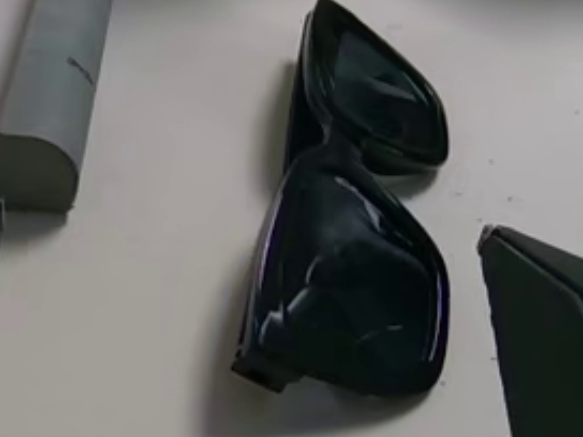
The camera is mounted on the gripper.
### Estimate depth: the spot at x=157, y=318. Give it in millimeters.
221 mm

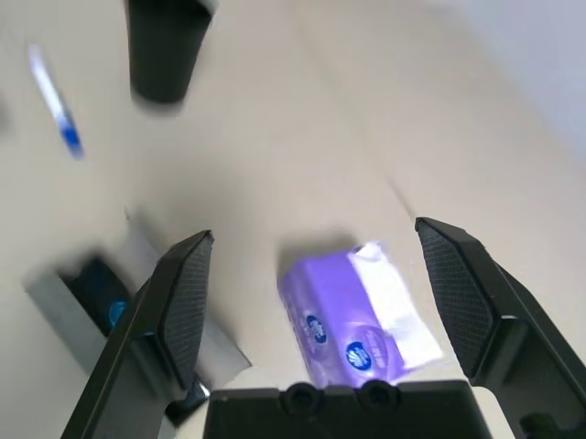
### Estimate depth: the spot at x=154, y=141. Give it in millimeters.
379 mm

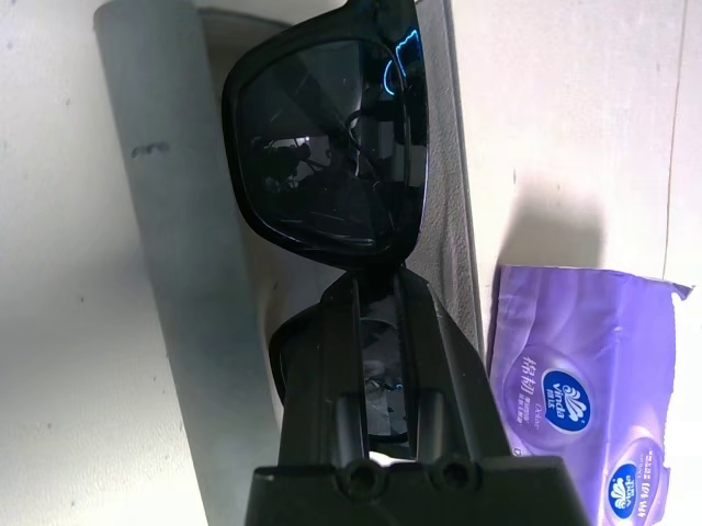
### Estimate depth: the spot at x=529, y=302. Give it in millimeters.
213 mm

